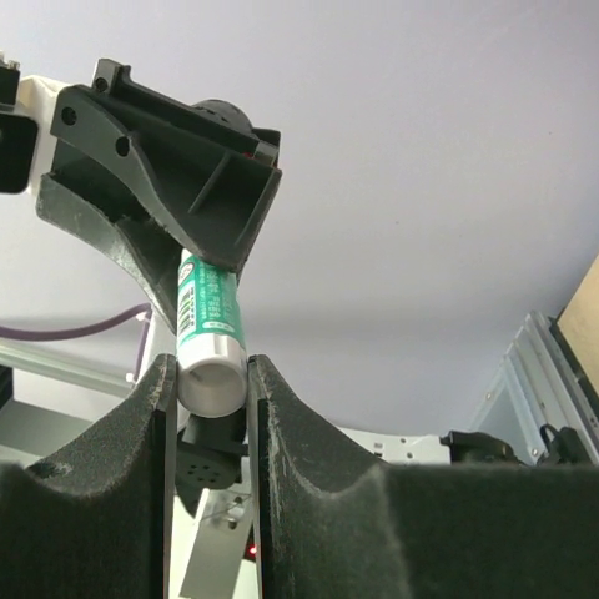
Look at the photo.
- How far ahead along the tool axis is the glue stick from the TCP, in cm?
- In the pointing direction, the distance still to close between the jaws and the glue stick is 0.5 cm.
